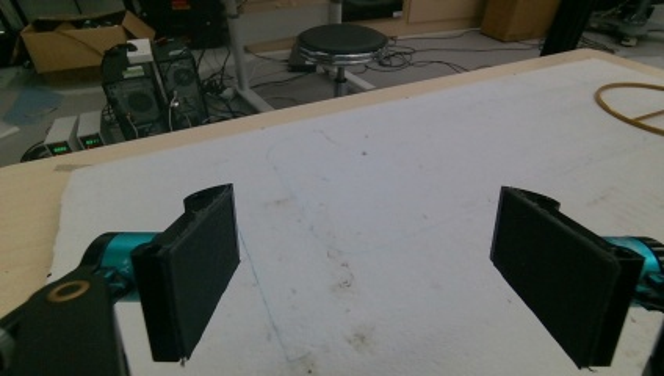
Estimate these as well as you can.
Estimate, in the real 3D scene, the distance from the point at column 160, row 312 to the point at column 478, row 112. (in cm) 44 cm
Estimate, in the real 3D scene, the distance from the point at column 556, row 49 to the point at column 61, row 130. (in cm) 190 cm
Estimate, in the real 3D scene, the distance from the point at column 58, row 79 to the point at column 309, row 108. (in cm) 231 cm
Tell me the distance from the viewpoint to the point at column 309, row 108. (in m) 0.44 m
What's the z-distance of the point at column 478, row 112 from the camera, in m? 0.43 m
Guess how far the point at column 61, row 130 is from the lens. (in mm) 1312 mm
